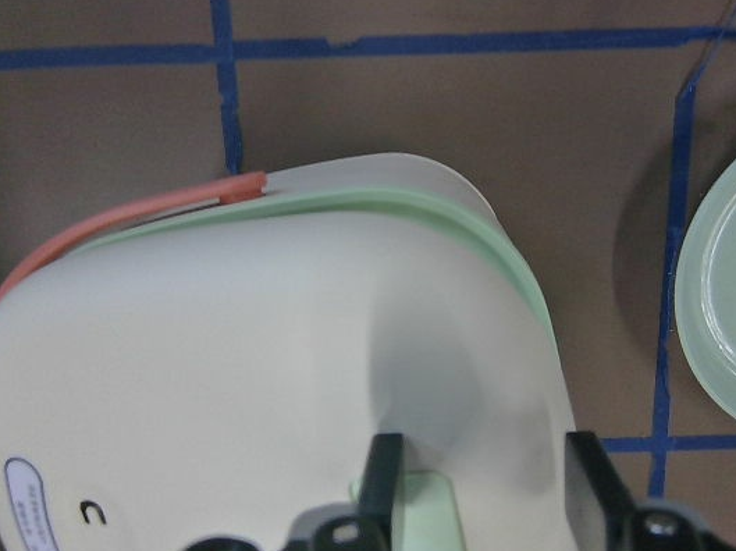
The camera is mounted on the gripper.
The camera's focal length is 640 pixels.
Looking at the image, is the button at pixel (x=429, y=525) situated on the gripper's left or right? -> Left
